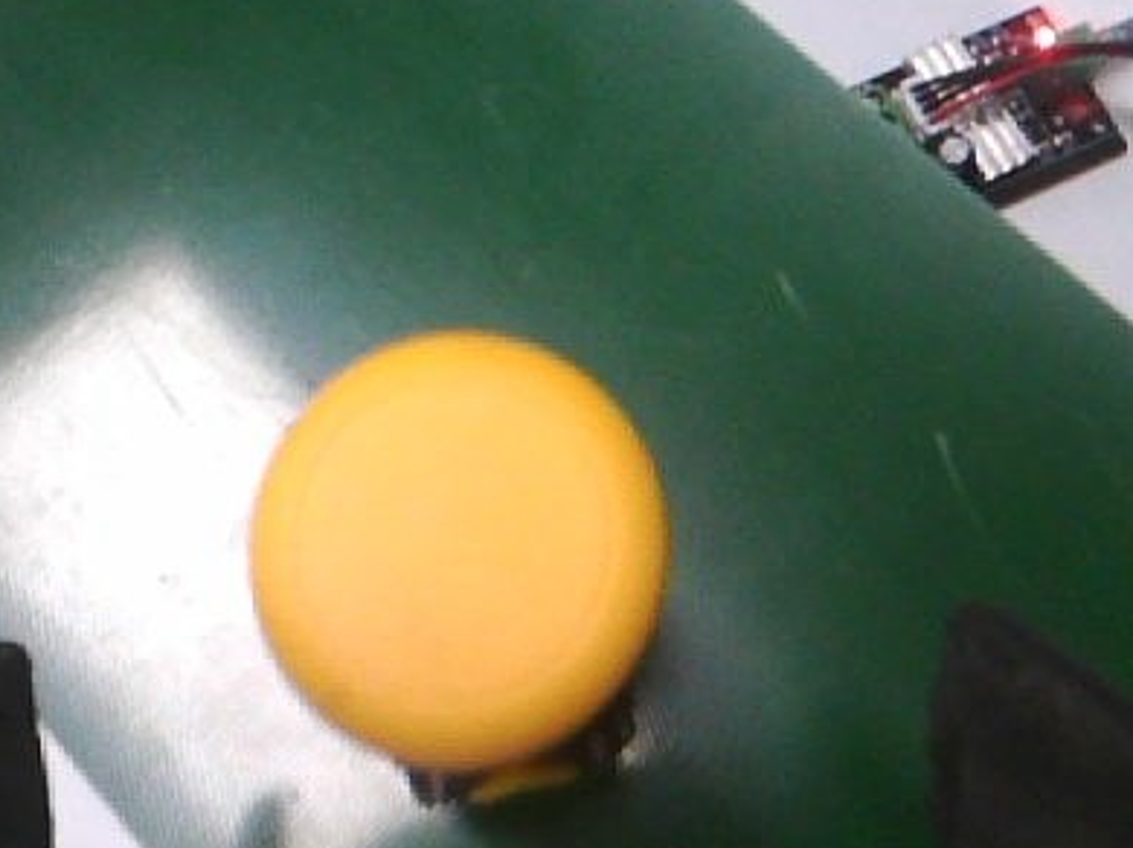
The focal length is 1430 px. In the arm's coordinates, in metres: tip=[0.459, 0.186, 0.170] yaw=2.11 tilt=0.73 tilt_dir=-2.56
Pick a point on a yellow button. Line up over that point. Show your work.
Yellow button: pixel (460, 532)
Going straight down, the gripper lands at: (516, 757)
Gap right in the image ~ -0.005 m
Gap up in the image ~ 0.021 m
Image right, in the arm's axes = (cos(yaw), sin(yaw)) = (cos(2.11), sin(2.11)) = (-0.513, 0.858)
Image up, in the arm's axes = (-sin(yaw), cos(yaw)) = (-0.858, -0.513)
Move = gap right * image right + gap up * image up = -0.005 * (-0.513, 0.858) + 0.021 * (-0.858, -0.513) = (-0.015, -0.015) m
Target = tip + move = (0.459, 0.186) + (-0.015, -0.015) = (0.444, 0.171) m
Distance to move = sqrt((-0.015)**2 + (-0.015)**2) = 0.021 m
Already lined up (within 0.02 m)? 0.021 >= 0.02, so no
